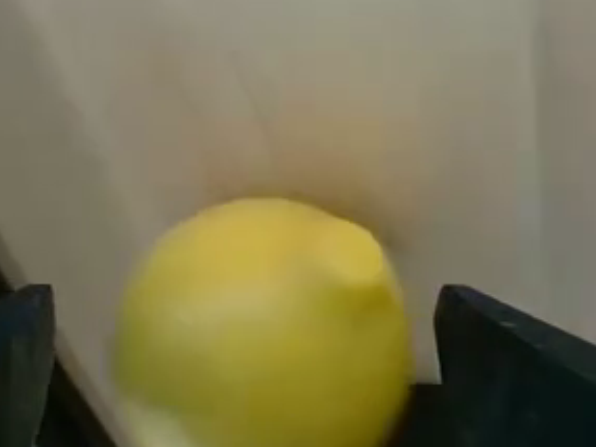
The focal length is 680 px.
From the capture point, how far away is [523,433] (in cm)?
9.0

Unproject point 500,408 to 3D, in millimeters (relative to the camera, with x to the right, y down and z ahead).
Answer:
(26, 24, 94)

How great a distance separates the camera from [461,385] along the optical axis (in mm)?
104

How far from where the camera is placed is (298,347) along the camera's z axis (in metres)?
0.10

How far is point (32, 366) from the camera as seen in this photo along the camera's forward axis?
0.292 feet

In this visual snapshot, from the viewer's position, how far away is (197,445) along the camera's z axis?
10.0cm

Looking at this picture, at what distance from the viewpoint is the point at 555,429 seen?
84 mm

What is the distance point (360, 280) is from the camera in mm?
102

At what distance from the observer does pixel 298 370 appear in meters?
0.10

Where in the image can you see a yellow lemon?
(260, 347)

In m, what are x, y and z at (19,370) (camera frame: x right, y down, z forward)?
(-0.036, 0.019, 0.084)
